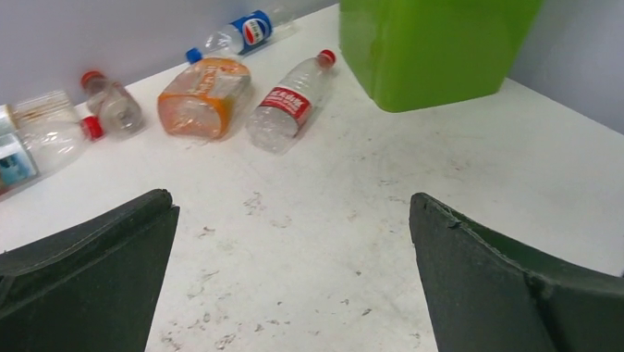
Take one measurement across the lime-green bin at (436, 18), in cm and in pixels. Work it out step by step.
Actual span: about 30.0 cm
Edge pixels: (340, 18), (532, 18)
Span in pixels = 532 - 340 = 192 px
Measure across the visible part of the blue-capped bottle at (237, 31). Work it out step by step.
Actual span: about 5.9 cm
Edge pixels: (233, 21), (246, 52)
Span in pixels = sqrt((246 - 233)^2 + (52 - 21)^2) = 34 px
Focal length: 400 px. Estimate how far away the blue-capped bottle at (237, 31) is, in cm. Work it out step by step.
Distance from the camera = focal length * actual span / span in pixels = 400 * 5.9 / 34 = 69.4 cm
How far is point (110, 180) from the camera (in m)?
0.542
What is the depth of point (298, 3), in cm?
85.4
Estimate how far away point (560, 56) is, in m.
0.687
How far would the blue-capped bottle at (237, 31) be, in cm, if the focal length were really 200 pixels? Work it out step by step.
Distance from the camera = focal length * actual span / span in pixels = 200 * 5.9 / 34 = 34.7 cm
